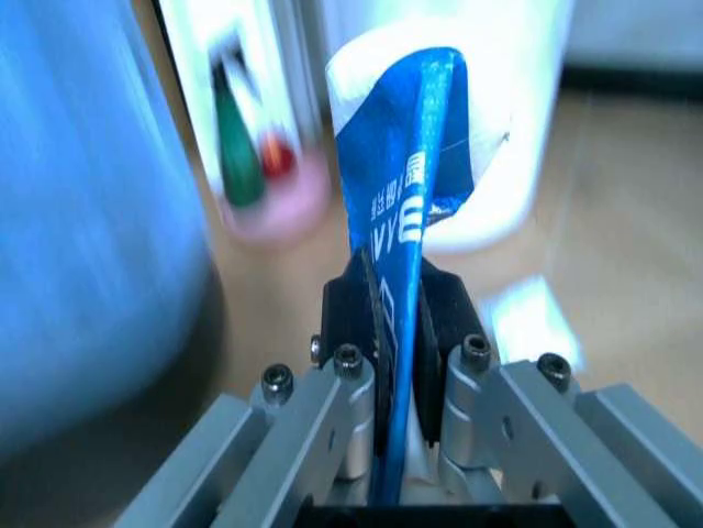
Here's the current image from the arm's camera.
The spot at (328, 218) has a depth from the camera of 65 cm.
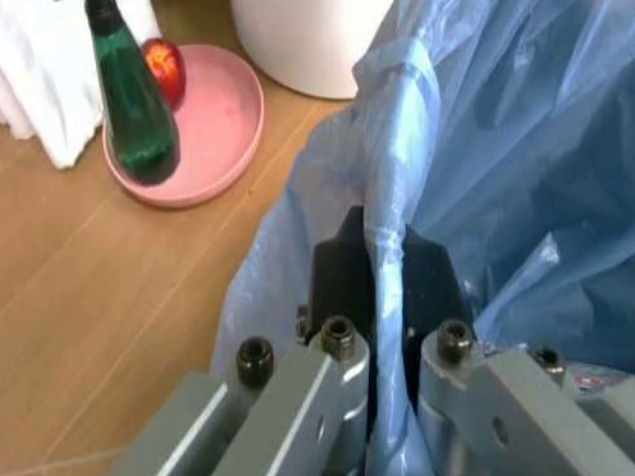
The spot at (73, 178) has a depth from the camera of 55 cm.
